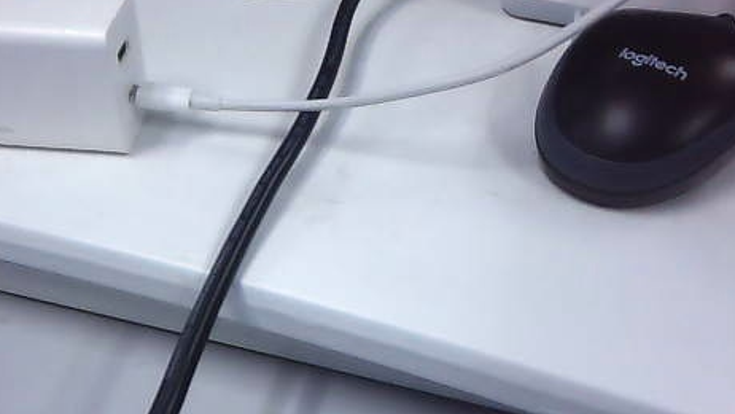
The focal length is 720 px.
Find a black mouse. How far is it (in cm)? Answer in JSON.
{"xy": [653, 94], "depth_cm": 21.7}
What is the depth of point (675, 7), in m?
0.29
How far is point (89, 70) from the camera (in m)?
0.22
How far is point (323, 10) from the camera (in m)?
0.33
